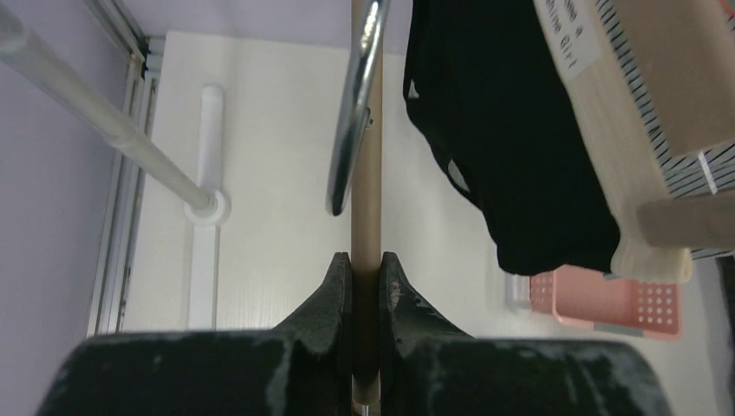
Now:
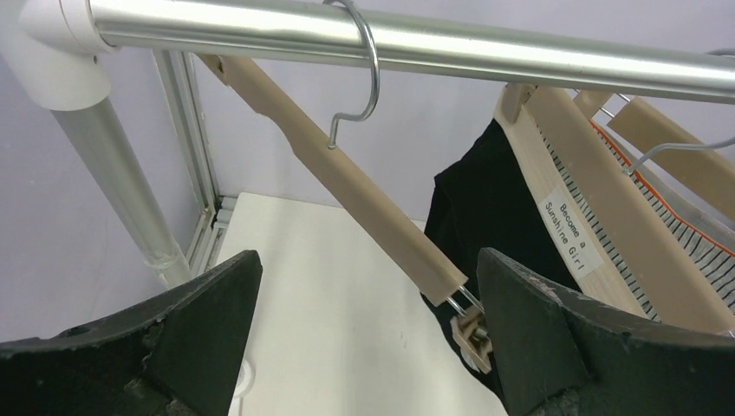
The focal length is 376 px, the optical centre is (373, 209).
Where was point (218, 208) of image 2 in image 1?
[146, 53]
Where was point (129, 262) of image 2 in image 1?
[34, 128]
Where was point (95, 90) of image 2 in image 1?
out of view
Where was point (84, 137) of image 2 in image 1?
out of view
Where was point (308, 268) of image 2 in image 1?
[262, 118]
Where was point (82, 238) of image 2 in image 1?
out of view
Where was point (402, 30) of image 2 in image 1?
out of view
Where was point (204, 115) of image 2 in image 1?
out of view
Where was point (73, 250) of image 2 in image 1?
out of view
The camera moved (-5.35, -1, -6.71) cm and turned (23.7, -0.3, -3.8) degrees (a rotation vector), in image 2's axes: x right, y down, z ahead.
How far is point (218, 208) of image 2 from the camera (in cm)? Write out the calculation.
In image 1: (146, 53)
Lens distortion: small
Corrected for the turn = (146, 53) rotated by (-23.7, 0.3, 3.8) degrees = (172, 204)
Shift in x = 172 - 218 = -46 px
Pixels from centre = 172 - 373 = -201 px
Depth = (focal length · move right - pixels from centre · move ahead) / shift = (376 · (-5.35) - (-201) · (-6.71)) / (-46) = (-2011.6 - 1348.71) / (-46) = -3360.31 / (-46) = 73.1 cm
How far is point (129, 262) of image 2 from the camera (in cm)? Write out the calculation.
In image 1: (34, 128)
Lens distortion: small
Corrected for the turn = (34, 128) rotated by (-23.7, 0.3, 3.8) degrees = (43, 264)
Shift in x = 43 - 129 = -86 px
Pixels from centre = 43 - 373 = -330 px
Depth = (focal length · move right - pixels from centre · move ahead) / shift = (376 · (-5.35) - (-330) · (-6.71)) / (-86) = (-2011.6 - 2214.3) / (-86) = -4225.9 / (-86) = 49.1 cm
